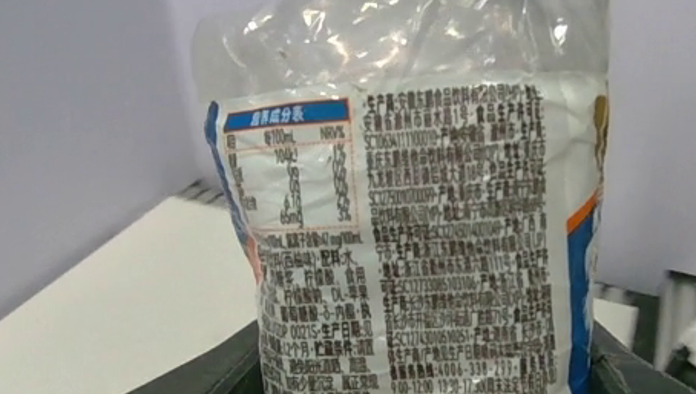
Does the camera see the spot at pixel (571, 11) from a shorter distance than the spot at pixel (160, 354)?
Yep
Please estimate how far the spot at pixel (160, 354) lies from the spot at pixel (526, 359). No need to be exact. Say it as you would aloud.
Seven hundred thirty-two millimetres
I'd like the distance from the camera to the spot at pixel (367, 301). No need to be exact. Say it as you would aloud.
Eighty-eight millimetres
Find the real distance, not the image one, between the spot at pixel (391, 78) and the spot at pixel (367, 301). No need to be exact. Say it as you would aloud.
Twenty-nine millimetres
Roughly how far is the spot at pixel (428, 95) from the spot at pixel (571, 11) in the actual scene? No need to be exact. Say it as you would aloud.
Twenty-four millimetres
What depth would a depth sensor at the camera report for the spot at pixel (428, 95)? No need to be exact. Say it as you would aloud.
Eighty-three millimetres
